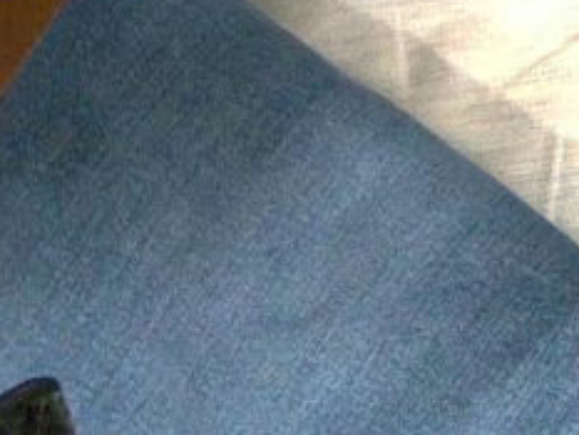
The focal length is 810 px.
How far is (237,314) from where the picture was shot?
24.5 centimetres

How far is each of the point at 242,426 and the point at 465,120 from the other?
12.2 cm

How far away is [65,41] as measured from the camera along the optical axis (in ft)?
0.898

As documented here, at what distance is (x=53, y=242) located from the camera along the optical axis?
26.7cm

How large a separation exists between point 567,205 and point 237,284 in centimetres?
11.3

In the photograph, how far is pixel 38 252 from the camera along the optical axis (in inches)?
10.56

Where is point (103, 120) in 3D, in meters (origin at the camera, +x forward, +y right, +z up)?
(0.265, -0.056, 0.031)

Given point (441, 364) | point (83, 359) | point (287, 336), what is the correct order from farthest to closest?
1. point (83, 359)
2. point (287, 336)
3. point (441, 364)

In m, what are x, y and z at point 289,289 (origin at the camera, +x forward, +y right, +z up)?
(0.239, 0.001, -0.020)

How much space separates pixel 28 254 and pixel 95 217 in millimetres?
24

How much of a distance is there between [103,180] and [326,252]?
0.243 ft

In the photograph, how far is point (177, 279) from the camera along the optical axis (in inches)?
9.93

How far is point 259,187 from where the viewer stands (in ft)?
0.810

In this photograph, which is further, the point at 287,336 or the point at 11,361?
the point at 11,361

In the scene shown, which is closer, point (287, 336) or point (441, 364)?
point (441, 364)

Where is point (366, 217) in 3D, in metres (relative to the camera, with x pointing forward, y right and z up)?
(0.235, 0.023, 0.000)

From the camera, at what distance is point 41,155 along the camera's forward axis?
0.270 m

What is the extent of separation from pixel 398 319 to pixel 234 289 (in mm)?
50

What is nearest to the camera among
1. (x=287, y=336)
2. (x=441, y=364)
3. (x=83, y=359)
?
(x=441, y=364)

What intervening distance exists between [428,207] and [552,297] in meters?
0.044

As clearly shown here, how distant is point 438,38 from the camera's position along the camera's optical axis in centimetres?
28.6

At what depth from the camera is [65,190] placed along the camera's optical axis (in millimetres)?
267
